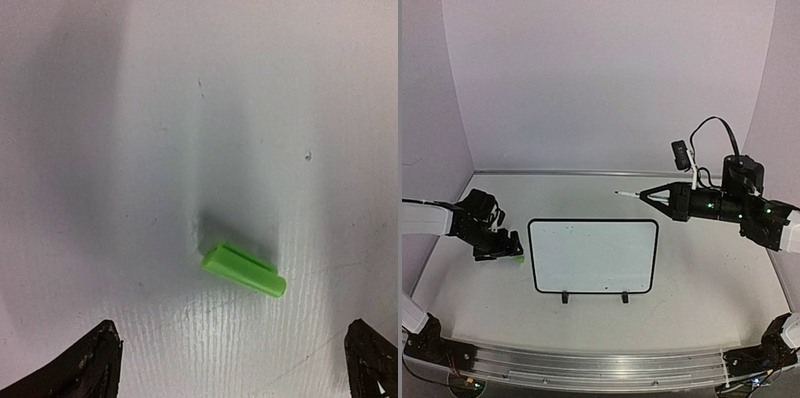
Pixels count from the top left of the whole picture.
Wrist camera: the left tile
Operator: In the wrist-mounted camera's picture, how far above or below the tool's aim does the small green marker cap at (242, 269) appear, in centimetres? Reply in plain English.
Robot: Roughly 0.5 cm up.
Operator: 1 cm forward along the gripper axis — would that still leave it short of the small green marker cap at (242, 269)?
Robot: Yep
